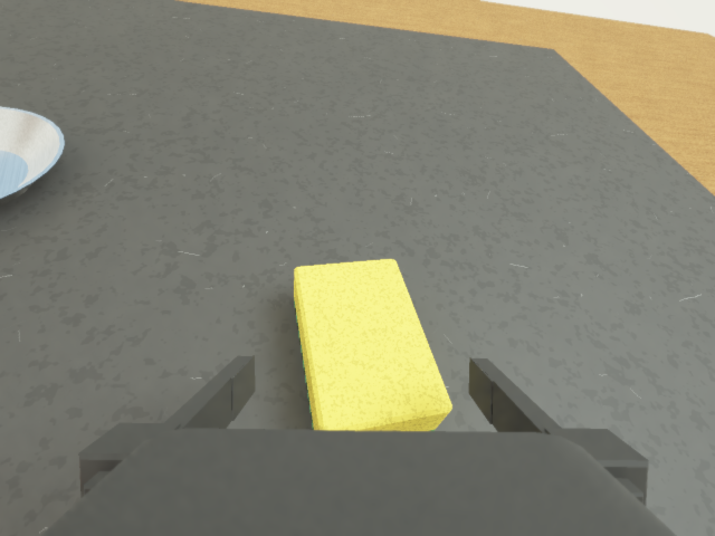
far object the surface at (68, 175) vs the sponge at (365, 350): The surface at (68, 175)
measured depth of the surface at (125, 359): 209 millimetres
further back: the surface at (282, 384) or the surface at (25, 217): The surface at (25, 217)
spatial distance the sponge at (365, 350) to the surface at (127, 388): 127 millimetres
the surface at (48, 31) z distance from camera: 469 millimetres
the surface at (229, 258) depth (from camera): 267 millimetres
